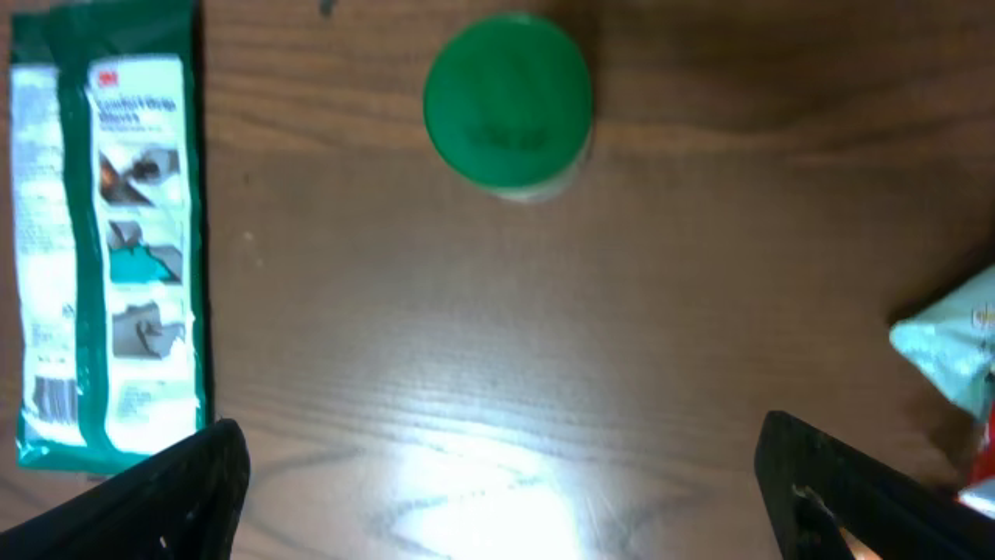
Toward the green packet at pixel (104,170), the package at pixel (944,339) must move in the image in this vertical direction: up.
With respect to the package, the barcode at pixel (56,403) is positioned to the left in the frame.
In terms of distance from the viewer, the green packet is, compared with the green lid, farther.
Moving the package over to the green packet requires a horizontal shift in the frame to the left.
